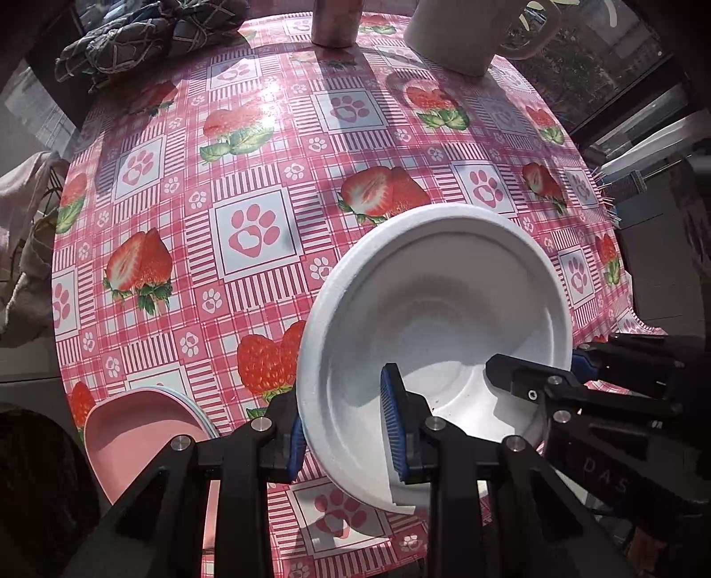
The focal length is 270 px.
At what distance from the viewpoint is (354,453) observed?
10.3cm

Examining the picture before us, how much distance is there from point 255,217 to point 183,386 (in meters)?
0.167

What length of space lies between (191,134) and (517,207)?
40.2 cm

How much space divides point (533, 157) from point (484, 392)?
376 millimetres

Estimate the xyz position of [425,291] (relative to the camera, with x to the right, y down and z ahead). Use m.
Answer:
(0.041, -0.005, 0.142)

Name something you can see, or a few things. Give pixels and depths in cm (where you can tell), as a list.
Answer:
- pink plate (142, 434): 17.6 cm
- dark bundled cloth (146, 31)
- large white bowl (445, 320): 14.9 cm
- cream mug (461, 31)
- pinkish cup (335, 22)

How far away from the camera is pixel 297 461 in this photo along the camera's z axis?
71 mm

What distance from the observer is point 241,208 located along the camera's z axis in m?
0.230

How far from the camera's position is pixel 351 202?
0.247m

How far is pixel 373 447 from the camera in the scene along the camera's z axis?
0.364ft

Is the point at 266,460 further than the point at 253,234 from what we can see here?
No

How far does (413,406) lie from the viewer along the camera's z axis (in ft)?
0.306

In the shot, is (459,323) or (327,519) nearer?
(459,323)

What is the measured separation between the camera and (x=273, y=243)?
0.230 m

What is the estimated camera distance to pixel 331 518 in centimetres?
19.1

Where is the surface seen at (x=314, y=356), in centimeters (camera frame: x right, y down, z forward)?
(-1.3, 2.1, 9.9)

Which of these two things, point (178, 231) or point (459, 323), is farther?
point (178, 231)

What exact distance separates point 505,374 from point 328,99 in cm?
33.4
